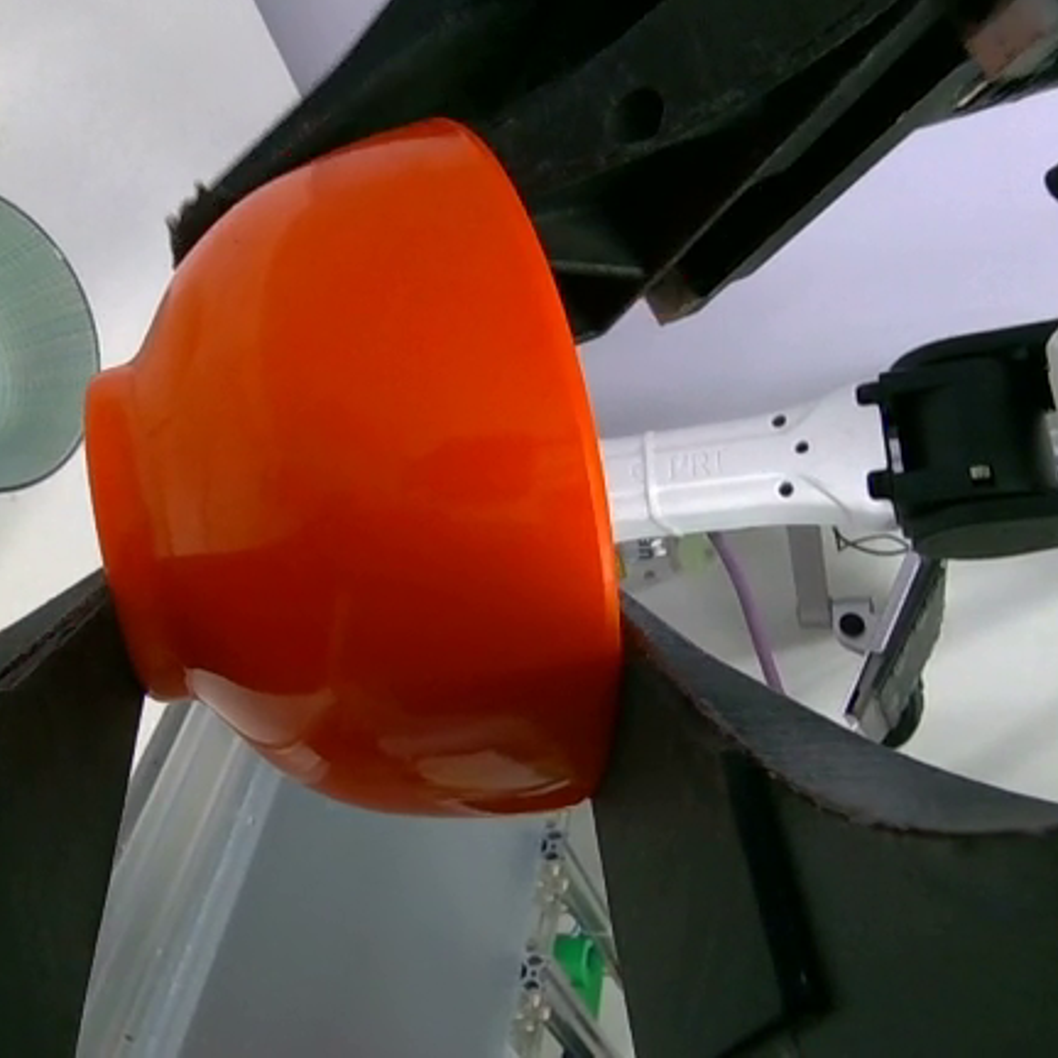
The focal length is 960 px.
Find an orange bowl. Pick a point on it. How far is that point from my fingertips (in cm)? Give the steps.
Where the fingertips would meet: at (367, 590), depth ≈ 14.9 cm
Orange bowl: at (351, 505), depth ≈ 10.9 cm
Forward = object depth - fingertip depth = 10.9 - 14.9 = -4.0 cm
Right of the fingertips ≈ 0.0 cm
Down from the fingertips ≈ -1.4 cm
Straight-line distance = sqrt(forward^2 + right^2 + down^2) = sqrt((-4.0)^2 + 0.0^2 + (-1.4)^2) = 4.2 cm
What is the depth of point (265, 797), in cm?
54.7
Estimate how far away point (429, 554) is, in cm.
10.8
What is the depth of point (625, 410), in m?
0.862
